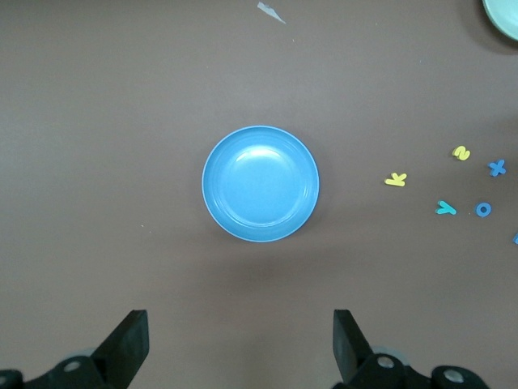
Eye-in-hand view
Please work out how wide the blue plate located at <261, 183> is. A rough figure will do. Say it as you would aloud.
One hundred ninety-eight millimetres
